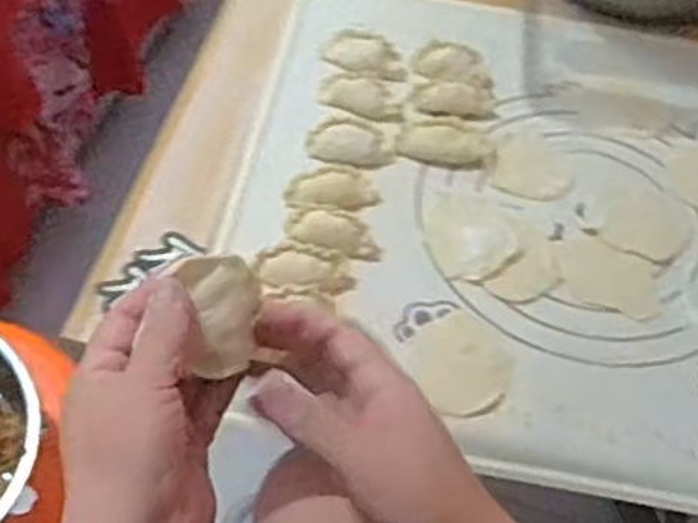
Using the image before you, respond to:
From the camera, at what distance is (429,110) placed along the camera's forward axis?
657 millimetres

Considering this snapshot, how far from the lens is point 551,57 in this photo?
0.711 metres

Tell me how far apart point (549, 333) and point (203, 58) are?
13.41 inches

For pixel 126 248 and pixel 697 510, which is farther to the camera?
pixel 126 248

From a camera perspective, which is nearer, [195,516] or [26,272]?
[195,516]

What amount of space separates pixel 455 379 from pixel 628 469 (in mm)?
110

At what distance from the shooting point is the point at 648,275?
581 mm

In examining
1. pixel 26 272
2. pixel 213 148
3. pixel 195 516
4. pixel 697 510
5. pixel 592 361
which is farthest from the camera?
pixel 26 272

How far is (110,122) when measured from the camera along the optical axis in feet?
4.170

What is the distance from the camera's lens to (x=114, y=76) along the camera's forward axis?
1.231 m

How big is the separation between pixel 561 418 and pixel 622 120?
0.253 meters

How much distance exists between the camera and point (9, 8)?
99.2 cm

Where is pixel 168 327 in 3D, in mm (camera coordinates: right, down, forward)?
(-77, 28, 382)

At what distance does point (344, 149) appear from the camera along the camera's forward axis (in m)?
0.617

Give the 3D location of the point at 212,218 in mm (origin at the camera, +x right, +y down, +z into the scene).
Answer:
(-89, -28, 592)

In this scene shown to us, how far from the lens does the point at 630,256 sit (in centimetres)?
59.0

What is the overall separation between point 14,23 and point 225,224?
55.9 cm

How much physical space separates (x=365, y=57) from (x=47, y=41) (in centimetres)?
54.7

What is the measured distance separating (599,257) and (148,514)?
0.363 metres

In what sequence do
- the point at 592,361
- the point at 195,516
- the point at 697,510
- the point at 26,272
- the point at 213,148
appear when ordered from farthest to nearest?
the point at 26,272
the point at 213,148
the point at 592,361
the point at 697,510
the point at 195,516

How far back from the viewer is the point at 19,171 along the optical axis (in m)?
1.076

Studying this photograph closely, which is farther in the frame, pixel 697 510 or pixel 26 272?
pixel 26 272

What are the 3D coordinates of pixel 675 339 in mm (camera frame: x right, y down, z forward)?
(203, 49, 553)
